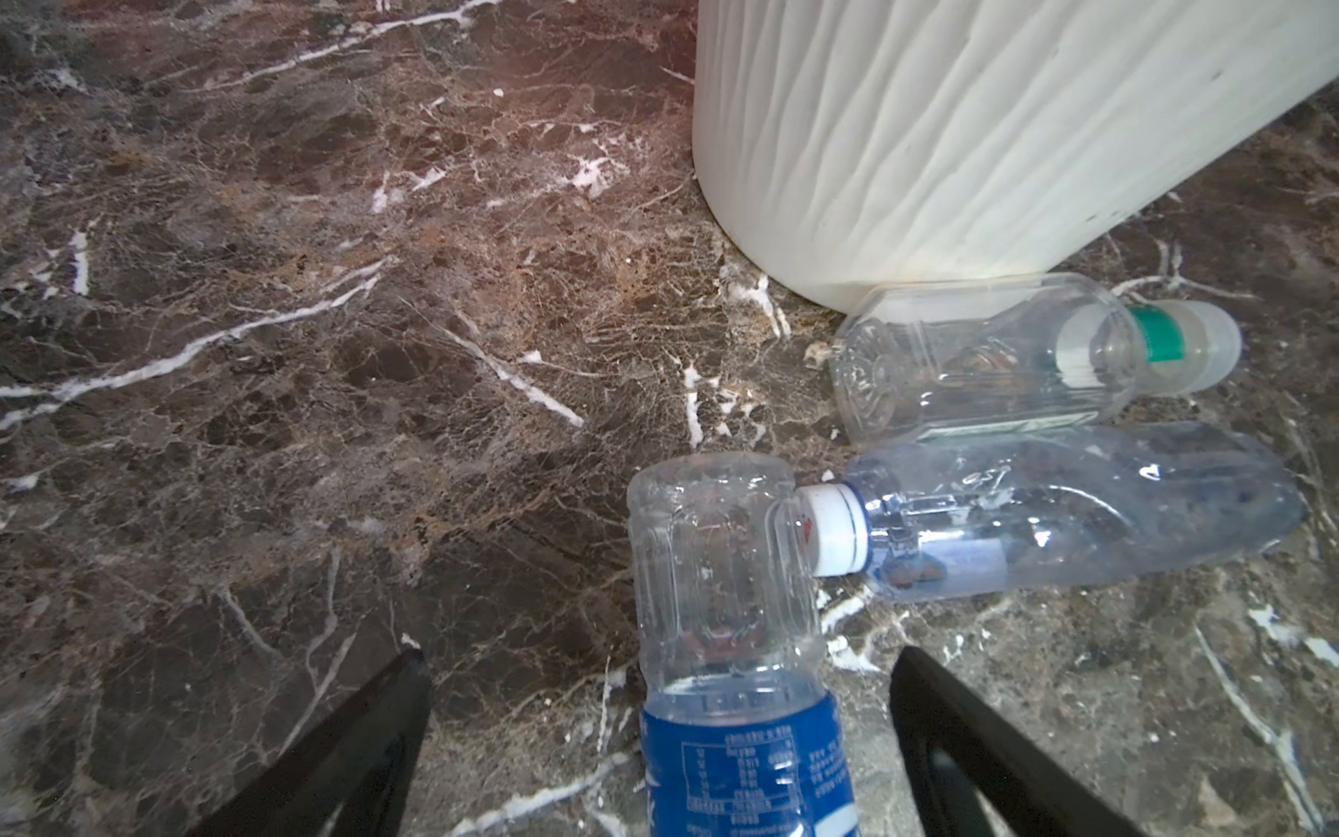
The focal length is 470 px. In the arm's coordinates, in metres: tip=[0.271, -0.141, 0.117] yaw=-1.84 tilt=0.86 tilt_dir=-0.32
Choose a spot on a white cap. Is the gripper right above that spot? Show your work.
White cap: at (834, 530)
Spot straight below the gripper: (642, 652)
Error right in the picture ≈ 0.070 m
Error up in the picture ≈ 0.037 m
Picture right, in the arm's axes = (cos(yaw), sin(yaw)) = (cos(-1.84), sin(-1.84)) = (-0.266, -0.964)
Picture up, in the arm's axes = (-sin(yaw), cos(yaw)) = (0.964, -0.266)
Move = error right × picture right + error up × picture up = 0.070 × (-0.266, -0.964) + 0.037 × (0.964, -0.266) = (0.017, -0.077) m
Target = tip + move = (0.271, -0.141) + (0.017, -0.077) = (0.288, -0.218) m
Length of the move = √(0.017² + (-0.077)²) = 0.079 m
Lined up (within 0.02 m)? 0.079 ≥ 0.02, so no
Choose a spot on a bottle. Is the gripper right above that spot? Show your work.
Bottle: at (1020, 353)
Spot straight below the gripper: (642, 652)
Error right in the picture ≈ 0.145 m
Error up in the picture ≈ 0.095 m
Picture right, in the arm's axes = (cos(yaw), sin(yaw)) = (cos(-1.84), sin(-1.84)) = (-0.266, -0.964)
Picture up, in the arm's axes = (-sin(yaw), cos(yaw)) = (0.964, -0.266)
Move = error right × picture right + error up × picture up = 0.145 × (-0.266, -0.964) + 0.095 × (0.964, -0.266) = (0.053, -0.165) m
Target = tip + move = (0.271, -0.141) + (0.053, -0.165) = (0.324, -0.306) m
Length of the move = √(0.053² + (-0.165)²) = 0.173 m
Lined up (within 0.02 m)? 0.173 ≥ 0.02, so no
